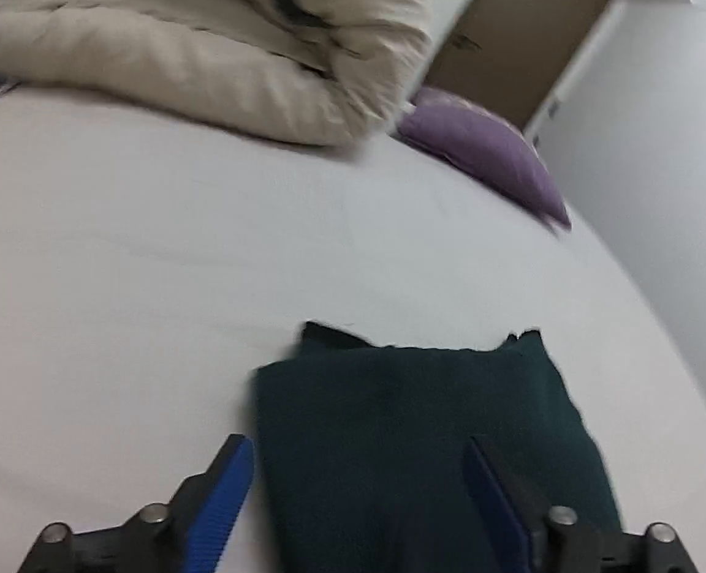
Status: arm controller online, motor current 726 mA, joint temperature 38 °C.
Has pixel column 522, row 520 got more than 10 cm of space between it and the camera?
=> No
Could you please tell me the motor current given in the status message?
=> 726 mA
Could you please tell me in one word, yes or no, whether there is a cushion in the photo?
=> Yes
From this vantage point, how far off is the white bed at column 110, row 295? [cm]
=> Approximately 20.1 cm
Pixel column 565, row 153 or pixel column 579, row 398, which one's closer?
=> Pixel column 579, row 398
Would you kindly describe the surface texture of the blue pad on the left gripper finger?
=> The blue pad has fine, closely spaced ridges.
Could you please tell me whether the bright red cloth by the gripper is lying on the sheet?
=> The cloth lying on the sheet is dark green, not bright red.
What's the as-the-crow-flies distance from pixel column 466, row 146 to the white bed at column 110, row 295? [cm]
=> Approximately 70.4 cm
